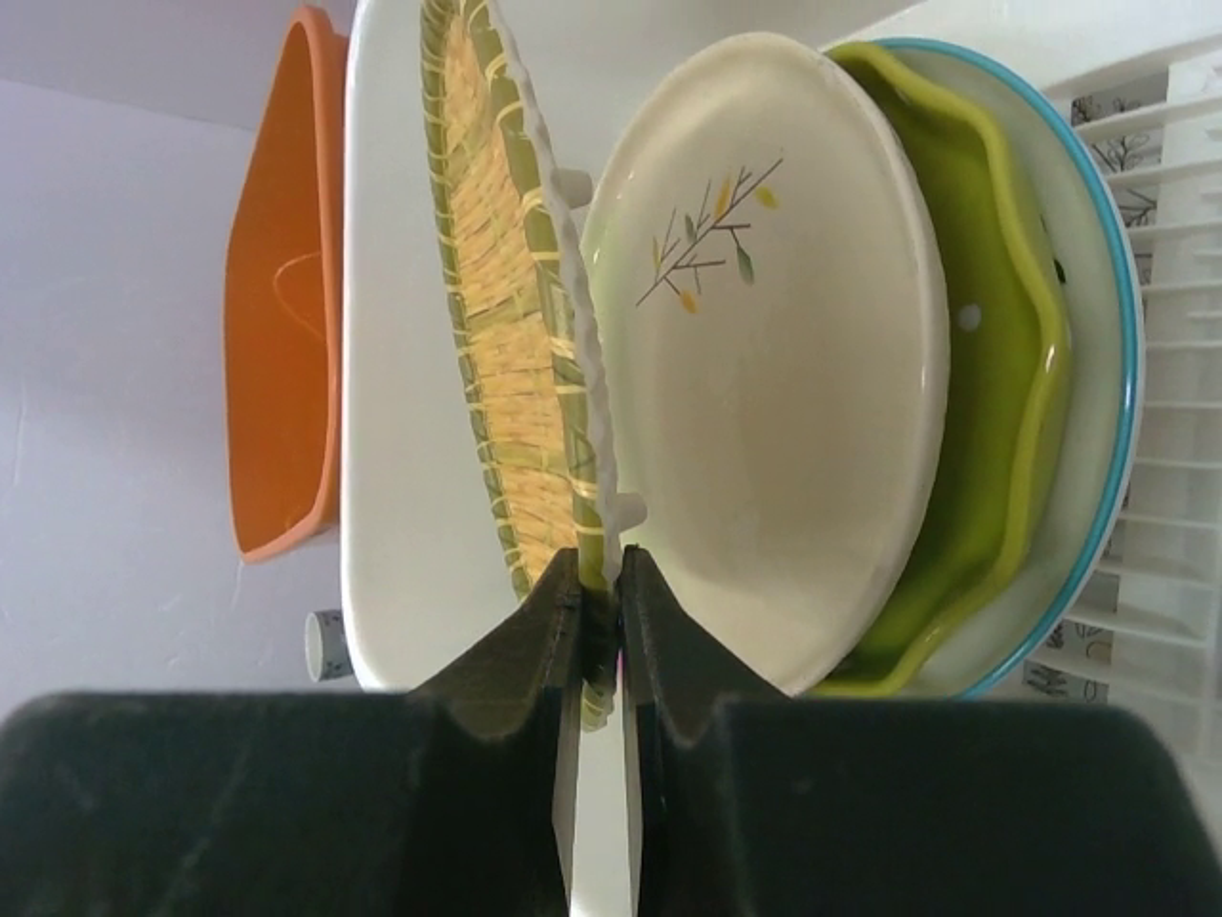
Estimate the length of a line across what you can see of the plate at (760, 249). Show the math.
Physical size ≈ 18.1 cm
Edge pixels: (726, 40), (829, 670)
Size in the image = √((829 − 726)² + (670 − 40)²) = 638 px
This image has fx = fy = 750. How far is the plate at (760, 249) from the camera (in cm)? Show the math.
Distance = focal length × physical size ÷ size in the image = 750 × 18.1 ÷ 638 = 21.3 cm
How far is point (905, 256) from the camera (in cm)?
16.8
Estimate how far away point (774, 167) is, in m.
0.21
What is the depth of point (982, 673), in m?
0.18
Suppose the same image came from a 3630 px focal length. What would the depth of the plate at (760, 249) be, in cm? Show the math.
Distance = focal length × physical size ÷ size in the image = 3630 × 18.1 ÷ 638 = 103.0 cm
